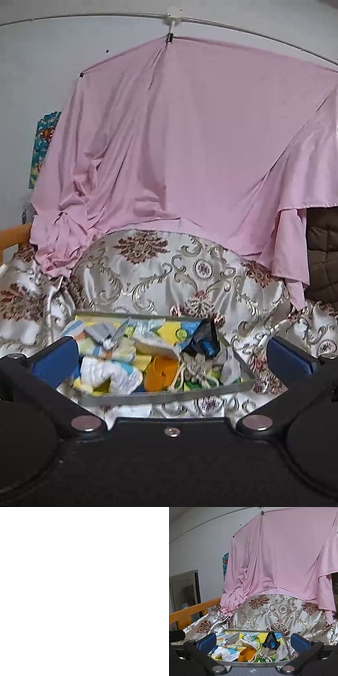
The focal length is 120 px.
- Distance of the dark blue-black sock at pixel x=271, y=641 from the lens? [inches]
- 21.3 inches.
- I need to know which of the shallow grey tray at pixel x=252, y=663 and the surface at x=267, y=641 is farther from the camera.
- The surface at x=267, y=641.
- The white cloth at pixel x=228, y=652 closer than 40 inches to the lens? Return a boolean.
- True
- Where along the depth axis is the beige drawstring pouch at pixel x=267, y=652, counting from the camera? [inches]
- 19.3 inches.
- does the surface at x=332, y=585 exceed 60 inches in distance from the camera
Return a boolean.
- False
